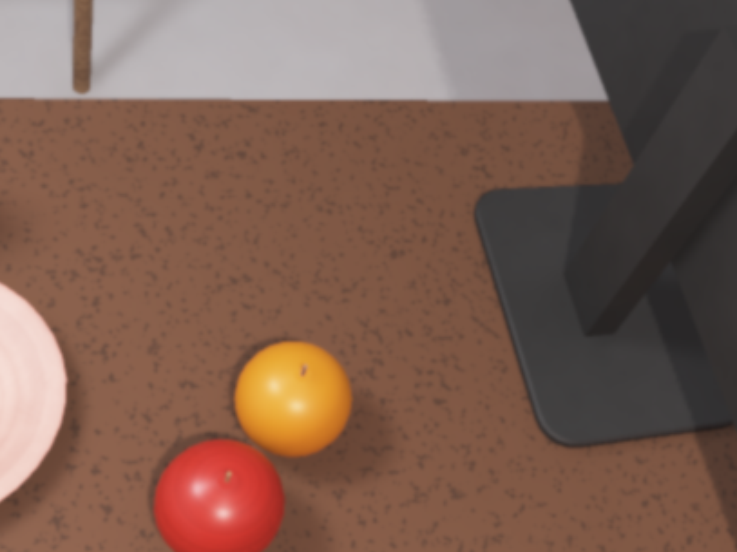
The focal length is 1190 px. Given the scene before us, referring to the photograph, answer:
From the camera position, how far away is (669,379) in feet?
2.84

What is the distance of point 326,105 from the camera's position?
947mm

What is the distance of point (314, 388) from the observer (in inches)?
28.97

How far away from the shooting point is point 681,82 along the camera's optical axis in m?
0.77

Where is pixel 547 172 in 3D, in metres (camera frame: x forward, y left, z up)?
(0.960, -0.145, 0.084)

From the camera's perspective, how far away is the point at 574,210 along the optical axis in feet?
3.06

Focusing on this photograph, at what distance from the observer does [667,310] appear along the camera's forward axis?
35.38 inches

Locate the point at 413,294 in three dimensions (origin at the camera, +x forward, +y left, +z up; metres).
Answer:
(0.869, -0.033, -0.013)

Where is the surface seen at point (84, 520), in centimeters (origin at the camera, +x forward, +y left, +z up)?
(73.2, 16.9, -14.7)

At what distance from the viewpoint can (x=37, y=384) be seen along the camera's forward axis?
0.76 m

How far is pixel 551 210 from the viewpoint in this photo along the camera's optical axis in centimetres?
92.6

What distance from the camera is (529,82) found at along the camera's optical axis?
2.19 metres
